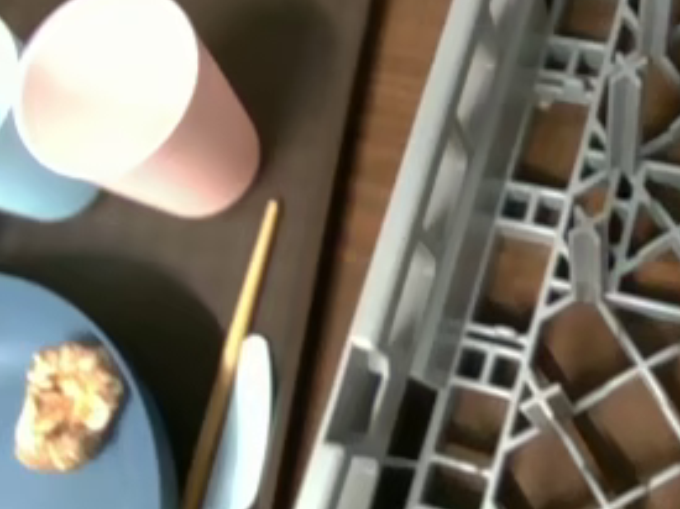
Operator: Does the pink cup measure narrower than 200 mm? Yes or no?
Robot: yes
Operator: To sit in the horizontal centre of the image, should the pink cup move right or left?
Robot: right
